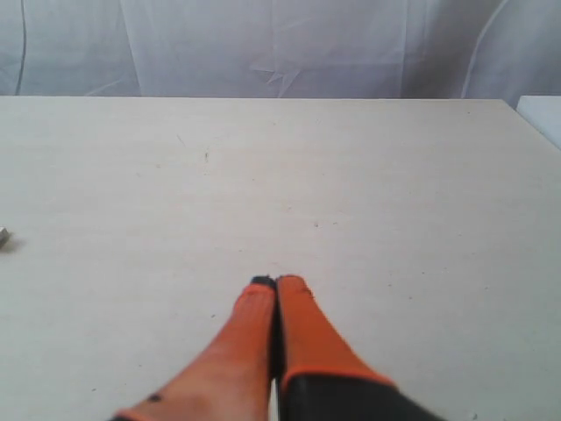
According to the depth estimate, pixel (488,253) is 39 centimetres from the camera.
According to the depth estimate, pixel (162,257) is 38 centimetres from the camera.
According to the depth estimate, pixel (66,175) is 48 centimetres from the camera.
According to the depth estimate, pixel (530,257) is 38 centimetres from the camera.
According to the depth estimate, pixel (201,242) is 40 centimetres from the camera.
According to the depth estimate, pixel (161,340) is 31 centimetres from the camera.
